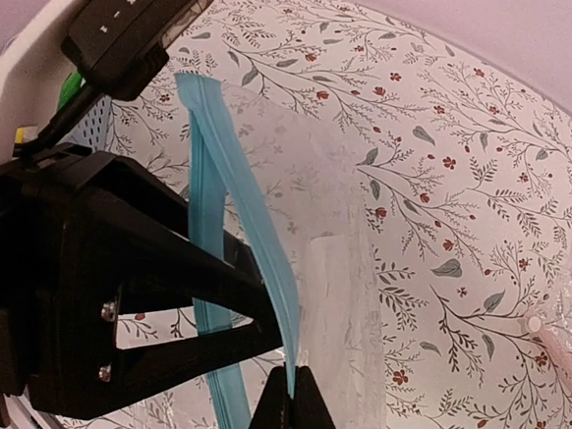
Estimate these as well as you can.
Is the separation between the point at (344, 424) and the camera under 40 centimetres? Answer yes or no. yes
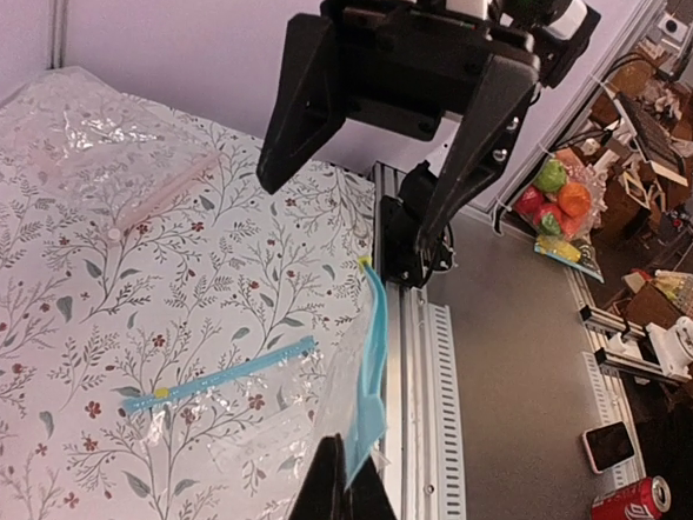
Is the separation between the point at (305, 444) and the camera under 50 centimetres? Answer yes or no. yes
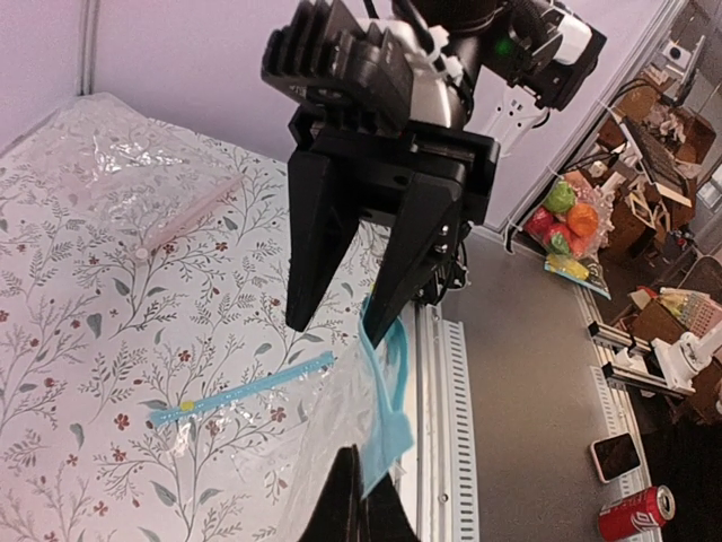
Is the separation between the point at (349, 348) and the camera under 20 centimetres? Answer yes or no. no
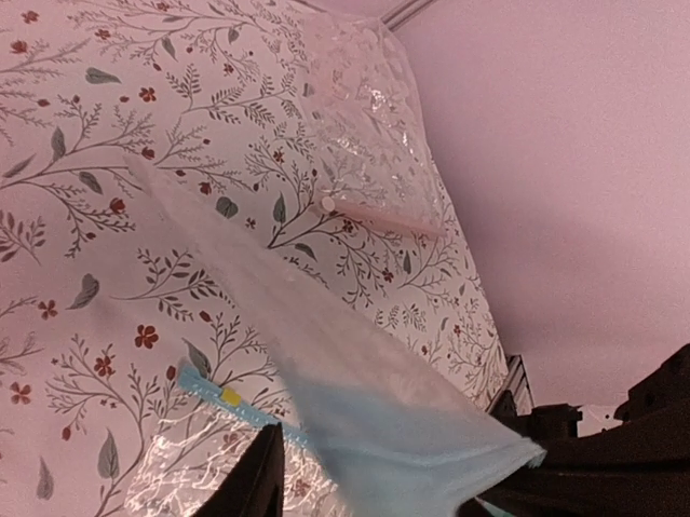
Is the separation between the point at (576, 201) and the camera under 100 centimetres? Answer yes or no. yes
